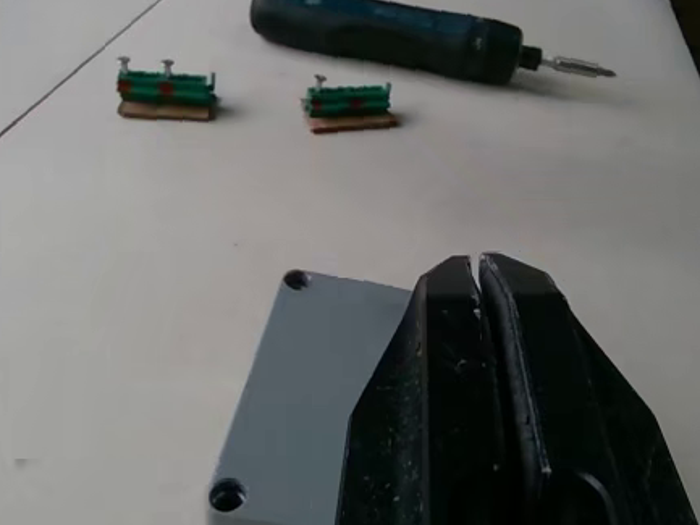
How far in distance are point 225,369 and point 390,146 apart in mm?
160

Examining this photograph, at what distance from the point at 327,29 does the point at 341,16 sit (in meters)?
0.012

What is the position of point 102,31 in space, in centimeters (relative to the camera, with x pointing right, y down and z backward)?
(-15.1, -14.2, -39.8)

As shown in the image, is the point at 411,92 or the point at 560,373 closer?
the point at 560,373

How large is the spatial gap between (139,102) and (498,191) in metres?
0.194

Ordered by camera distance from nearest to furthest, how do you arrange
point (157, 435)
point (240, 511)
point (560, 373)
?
1. point (560, 373)
2. point (240, 511)
3. point (157, 435)

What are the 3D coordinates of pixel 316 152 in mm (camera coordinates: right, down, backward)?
(-17, -57, -332)

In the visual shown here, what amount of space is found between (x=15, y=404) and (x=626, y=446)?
0.694 feet

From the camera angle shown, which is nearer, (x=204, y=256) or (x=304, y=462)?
(x=304, y=462)

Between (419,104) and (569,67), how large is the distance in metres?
0.105

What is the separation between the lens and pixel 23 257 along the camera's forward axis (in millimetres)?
267

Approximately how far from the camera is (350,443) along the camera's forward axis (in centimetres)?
6.4

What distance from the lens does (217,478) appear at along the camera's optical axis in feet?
0.491

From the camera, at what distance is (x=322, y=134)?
34.3cm

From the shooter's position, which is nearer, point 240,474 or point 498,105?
point 240,474

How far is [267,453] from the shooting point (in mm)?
155

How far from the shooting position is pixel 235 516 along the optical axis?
5.68 inches

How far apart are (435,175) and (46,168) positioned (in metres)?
0.185

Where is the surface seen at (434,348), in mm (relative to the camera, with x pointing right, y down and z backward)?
(9, 9, -70)

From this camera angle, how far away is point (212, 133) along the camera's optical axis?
1.102ft

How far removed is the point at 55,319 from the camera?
0.247 meters

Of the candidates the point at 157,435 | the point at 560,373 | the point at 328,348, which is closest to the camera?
the point at 560,373

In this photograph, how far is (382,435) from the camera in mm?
64
